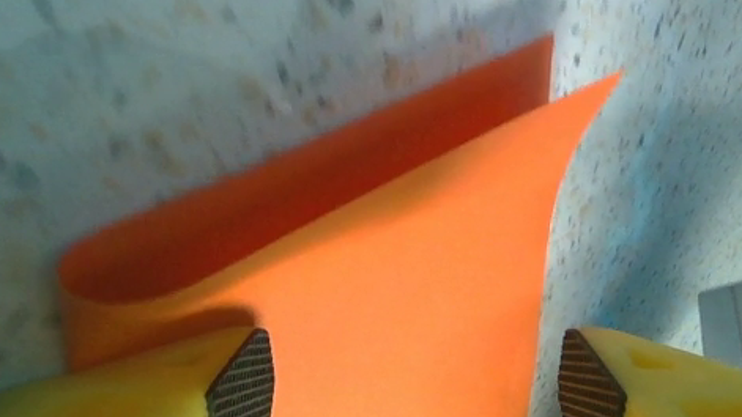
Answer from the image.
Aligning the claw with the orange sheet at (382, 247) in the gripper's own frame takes 0.6 centimeters left and 0.6 centimeters up.
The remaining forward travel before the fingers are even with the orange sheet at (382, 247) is 1.8 centimeters.
